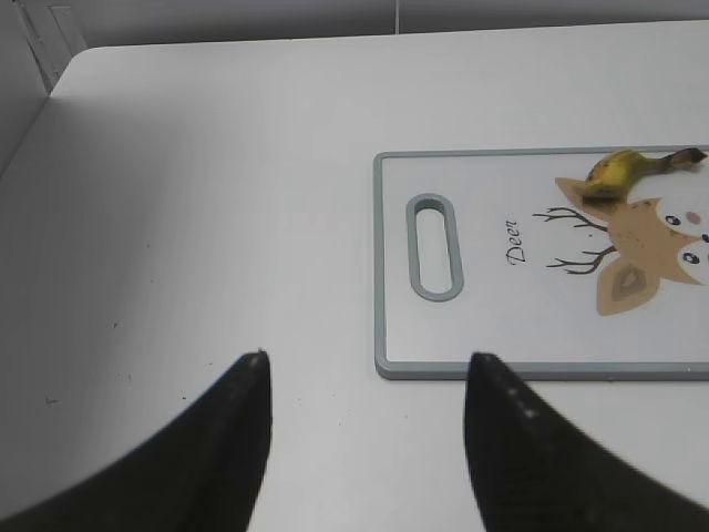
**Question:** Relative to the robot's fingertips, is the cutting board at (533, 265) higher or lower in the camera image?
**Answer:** higher

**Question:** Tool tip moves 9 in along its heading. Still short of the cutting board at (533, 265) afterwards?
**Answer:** yep

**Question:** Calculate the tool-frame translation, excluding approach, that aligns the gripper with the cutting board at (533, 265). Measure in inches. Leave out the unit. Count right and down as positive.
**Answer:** +5.2, +3.4

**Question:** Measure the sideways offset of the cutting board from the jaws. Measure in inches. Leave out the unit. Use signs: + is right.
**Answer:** +5.2

